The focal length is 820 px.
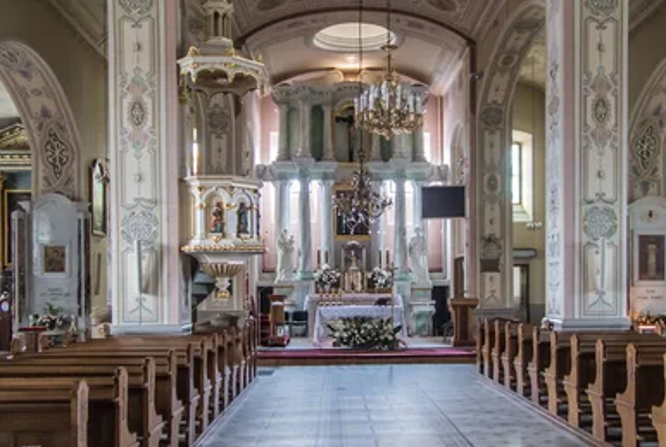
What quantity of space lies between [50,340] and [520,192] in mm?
11616

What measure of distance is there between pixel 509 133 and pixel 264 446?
1019 centimetres

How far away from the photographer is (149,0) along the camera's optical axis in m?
8.66

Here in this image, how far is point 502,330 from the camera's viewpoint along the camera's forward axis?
406 inches

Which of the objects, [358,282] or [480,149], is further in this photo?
[358,282]

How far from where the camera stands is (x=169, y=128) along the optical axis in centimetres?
859

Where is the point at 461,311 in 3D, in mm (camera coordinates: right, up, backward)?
(2367, -1616, -15115)

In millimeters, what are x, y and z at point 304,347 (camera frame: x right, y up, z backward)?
(-517, -2283, -15262)

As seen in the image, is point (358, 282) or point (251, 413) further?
point (358, 282)

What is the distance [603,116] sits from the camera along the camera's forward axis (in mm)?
8687

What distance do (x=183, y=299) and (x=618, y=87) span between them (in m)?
5.17

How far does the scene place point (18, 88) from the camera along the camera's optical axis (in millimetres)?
12760

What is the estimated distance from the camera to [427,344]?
16029 millimetres

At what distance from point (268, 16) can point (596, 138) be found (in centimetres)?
838

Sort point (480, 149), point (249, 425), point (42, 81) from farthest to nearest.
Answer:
1. point (480, 149)
2. point (42, 81)
3. point (249, 425)

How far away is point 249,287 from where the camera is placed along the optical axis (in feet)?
52.8

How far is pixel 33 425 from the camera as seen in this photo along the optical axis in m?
3.83

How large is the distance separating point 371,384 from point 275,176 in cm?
1048

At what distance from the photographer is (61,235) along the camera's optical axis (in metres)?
13.7

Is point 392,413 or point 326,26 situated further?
point 326,26

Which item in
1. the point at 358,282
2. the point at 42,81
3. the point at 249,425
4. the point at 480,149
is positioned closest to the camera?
the point at 249,425

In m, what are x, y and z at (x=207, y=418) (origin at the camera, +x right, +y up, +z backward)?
(-1.11, -1.73, -7.41)

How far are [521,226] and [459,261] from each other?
10.00ft
